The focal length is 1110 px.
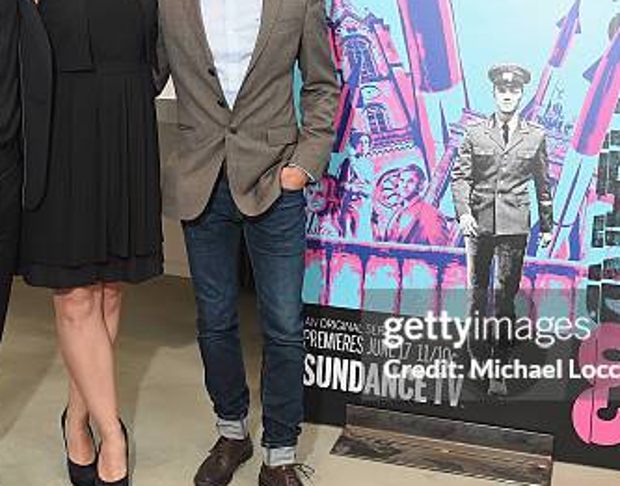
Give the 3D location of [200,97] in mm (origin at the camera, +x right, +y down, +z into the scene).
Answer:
(-264, -349, 2652)

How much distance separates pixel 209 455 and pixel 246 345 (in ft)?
3.42

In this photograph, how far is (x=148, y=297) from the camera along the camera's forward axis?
4507mm

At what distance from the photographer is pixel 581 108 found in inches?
115

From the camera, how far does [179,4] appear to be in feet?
8.60

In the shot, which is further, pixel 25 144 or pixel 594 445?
pixel 594 445

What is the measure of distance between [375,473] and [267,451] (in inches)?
13.1

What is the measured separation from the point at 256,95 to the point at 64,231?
0.55m

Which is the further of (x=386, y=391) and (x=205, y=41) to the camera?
(x=386, y=391)

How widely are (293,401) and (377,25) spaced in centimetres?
104

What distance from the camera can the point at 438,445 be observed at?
3144 millimetres

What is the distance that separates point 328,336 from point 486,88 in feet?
2.75

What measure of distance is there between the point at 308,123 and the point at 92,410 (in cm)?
89

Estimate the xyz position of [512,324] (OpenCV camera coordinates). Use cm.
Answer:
(56, 22, 311)

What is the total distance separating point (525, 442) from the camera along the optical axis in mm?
3145

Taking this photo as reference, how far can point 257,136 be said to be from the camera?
2.65 metres

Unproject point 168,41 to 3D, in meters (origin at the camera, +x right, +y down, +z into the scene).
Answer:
(-0.34, -0.49, 2.66)

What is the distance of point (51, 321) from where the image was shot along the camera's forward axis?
13.6ft

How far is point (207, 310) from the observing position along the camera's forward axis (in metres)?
2.80

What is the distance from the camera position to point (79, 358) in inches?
106
